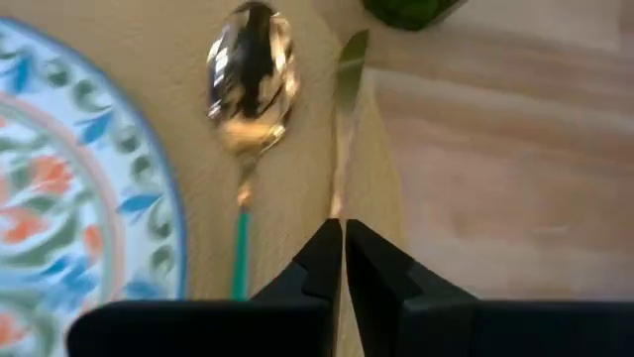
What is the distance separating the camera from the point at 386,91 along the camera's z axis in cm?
16.8

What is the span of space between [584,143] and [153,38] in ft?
0.782

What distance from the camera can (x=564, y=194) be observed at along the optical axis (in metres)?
0.178

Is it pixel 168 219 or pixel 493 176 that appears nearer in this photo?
pixel 168 219

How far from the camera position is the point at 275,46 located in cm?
13.9

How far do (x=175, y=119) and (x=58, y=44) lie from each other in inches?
2.08

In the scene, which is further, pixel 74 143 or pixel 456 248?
pixel 456 248

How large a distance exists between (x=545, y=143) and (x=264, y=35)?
0.162 metres

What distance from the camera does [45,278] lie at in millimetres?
128

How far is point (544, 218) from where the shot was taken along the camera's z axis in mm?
174

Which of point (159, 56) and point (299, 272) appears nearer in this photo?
point (299, 272)

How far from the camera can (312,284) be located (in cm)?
6.2

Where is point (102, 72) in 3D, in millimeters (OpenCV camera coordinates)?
(-97, -47, 143)

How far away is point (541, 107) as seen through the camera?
0.183 meters

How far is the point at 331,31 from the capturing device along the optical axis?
0.166m

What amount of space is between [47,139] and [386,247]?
5.66 inches

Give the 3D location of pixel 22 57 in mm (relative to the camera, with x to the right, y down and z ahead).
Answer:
(-120, -48, 129)

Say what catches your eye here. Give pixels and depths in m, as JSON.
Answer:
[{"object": "spoon", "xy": [248, 80], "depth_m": 0.138}]
